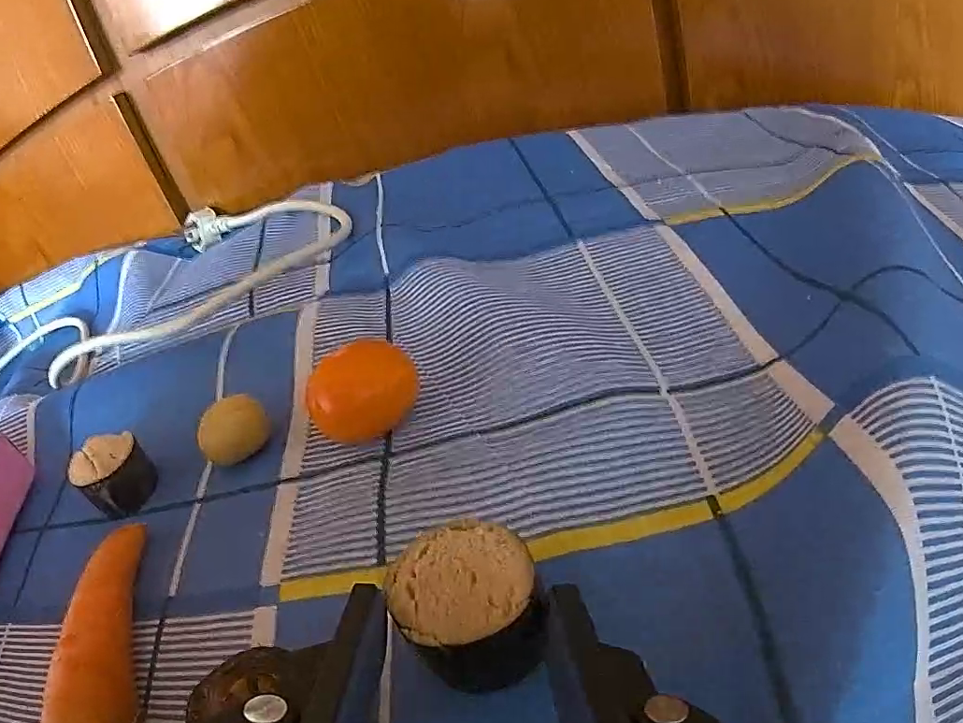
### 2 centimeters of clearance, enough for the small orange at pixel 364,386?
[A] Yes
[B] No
[B]

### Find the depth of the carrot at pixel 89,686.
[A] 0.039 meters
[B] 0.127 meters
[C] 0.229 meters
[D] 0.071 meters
[B]

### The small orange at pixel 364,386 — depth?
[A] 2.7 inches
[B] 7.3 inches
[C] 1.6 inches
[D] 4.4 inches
[B]

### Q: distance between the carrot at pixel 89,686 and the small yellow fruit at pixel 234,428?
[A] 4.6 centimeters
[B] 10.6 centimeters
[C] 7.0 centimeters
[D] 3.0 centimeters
[B]

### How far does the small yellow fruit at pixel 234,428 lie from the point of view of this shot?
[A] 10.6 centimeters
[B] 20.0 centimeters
[B]

